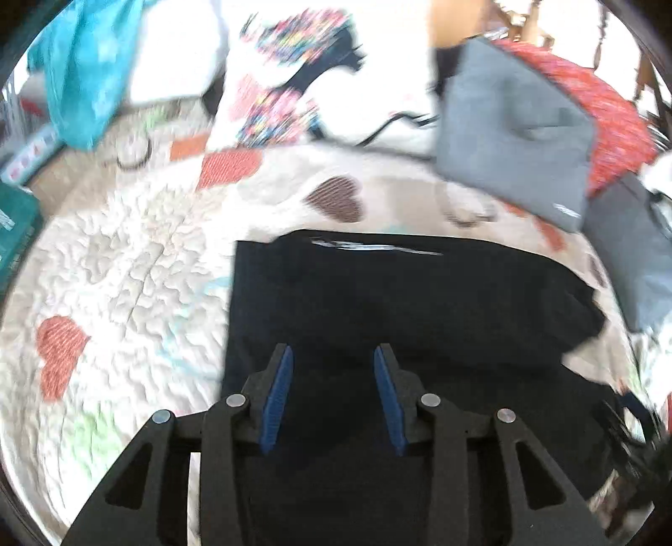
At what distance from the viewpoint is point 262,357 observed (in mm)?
183

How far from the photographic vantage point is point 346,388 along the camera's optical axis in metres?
0.17

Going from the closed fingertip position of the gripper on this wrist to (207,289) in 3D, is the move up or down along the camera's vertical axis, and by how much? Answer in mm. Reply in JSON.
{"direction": "up", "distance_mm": 29}

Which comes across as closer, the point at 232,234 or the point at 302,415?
the point at 302,415

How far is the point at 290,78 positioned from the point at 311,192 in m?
0.18

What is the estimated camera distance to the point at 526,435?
0.05m

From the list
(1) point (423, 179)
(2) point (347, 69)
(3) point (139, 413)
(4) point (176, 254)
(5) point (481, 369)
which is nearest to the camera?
(3) point (139, 413)

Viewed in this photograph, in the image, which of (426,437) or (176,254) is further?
(176,254)

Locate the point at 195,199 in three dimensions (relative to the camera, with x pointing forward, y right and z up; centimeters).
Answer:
(27.3, -17.1, 10.2)

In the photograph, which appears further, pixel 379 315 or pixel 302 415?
pixel 379 315

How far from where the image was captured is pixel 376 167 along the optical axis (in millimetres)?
353

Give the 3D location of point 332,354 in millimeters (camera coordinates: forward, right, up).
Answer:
(186, -1, -53)

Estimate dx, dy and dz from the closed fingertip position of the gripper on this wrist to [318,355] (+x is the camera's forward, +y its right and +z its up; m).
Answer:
(0.053, -0.011, -0.019)

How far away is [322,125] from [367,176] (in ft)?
0.33

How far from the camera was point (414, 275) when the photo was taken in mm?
246

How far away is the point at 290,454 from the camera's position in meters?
0.14

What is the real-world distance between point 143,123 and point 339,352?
532 millimetres

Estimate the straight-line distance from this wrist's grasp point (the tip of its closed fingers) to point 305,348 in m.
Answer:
0.06

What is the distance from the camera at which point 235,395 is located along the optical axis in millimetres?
74

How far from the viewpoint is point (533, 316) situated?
0.22 m

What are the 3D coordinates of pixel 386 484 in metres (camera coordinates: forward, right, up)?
(0.133, 0.035, -0.136)

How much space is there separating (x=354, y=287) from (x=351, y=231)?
0.268ft

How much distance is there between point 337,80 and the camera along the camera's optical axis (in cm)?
28.1

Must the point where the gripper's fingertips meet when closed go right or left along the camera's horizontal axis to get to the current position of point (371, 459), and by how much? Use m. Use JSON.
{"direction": "right", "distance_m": 0.026}

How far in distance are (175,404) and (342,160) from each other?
35.9 cm

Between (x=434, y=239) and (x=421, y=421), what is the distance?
0.25 metres

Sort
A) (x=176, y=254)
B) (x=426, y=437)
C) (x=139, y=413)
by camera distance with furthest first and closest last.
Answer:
(x=176, y=254)
(x=139, y=413)
(x=426, y=437)
